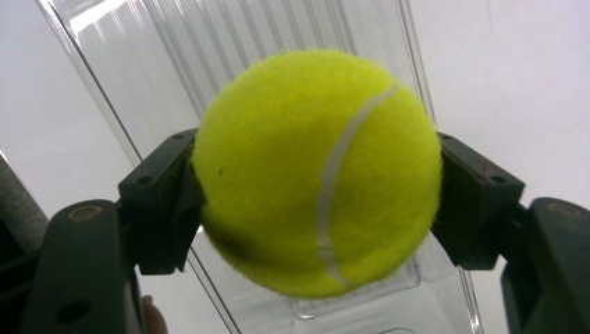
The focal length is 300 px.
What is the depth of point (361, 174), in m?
0.073
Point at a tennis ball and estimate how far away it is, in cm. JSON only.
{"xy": [316, 157], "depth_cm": 7.3}
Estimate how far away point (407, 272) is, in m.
0.202
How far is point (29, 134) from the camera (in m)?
0.167
